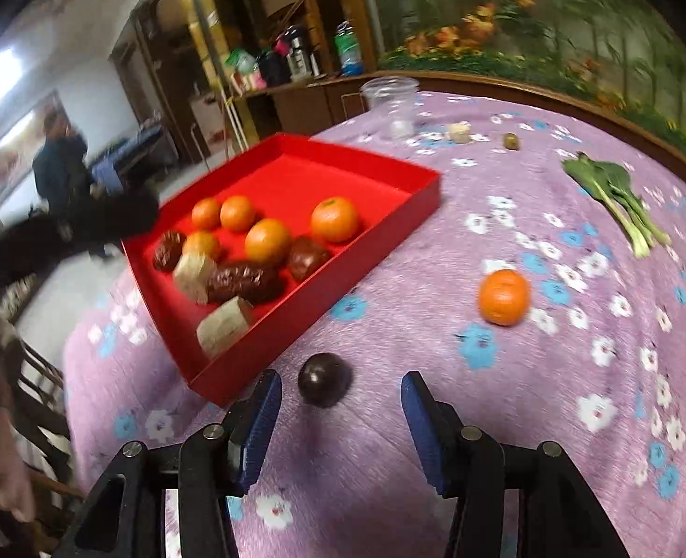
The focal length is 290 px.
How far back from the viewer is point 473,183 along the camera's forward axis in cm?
26.0

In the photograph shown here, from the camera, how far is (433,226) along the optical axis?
0.222 metres

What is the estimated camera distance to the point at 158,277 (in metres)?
0.235

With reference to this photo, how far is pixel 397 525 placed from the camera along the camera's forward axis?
9.0cm

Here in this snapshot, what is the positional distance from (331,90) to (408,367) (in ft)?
4.872

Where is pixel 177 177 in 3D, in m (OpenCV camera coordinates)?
(-2.022, -1.285, 2.962)

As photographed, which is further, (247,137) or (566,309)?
(247,137)

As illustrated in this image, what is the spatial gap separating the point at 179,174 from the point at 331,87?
2.754 metres

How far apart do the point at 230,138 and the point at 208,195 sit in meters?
2.017

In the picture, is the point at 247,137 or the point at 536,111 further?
the point at 247,137

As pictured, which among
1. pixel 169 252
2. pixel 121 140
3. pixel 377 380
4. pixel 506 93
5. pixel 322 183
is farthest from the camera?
pixel 121 140

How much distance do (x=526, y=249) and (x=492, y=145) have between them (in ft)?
0.717

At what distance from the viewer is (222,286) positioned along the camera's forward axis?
0.584 ft

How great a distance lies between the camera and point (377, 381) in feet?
0.470

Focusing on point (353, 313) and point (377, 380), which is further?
point (353, 313)

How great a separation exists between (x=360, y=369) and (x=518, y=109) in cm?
59.7

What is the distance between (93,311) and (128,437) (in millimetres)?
190

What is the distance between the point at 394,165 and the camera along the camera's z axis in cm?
24.6

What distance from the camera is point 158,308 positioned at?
0.191 metres

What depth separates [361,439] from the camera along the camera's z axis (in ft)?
0.402

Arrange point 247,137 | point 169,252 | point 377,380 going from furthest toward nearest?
point 247,137 > point 169,252 > point 377,380

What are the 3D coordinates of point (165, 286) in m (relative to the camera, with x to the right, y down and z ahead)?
(-0.159, 0.004, 0.223)

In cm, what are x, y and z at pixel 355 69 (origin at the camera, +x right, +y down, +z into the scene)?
(6.7, -106.2, 117.2)
